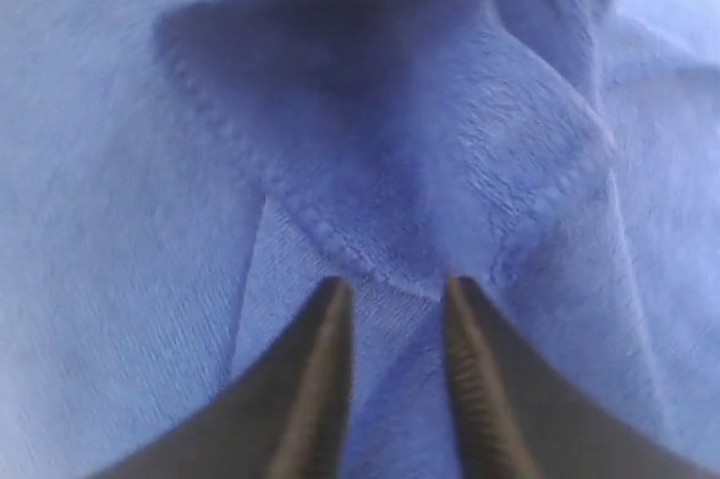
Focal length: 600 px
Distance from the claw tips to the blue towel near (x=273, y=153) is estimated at 5.5 cm.
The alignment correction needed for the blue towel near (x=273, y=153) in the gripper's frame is 3.1 cm left and 2.1 cm up.
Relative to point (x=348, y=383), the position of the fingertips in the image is higher.
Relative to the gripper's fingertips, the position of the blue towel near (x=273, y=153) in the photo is higher.
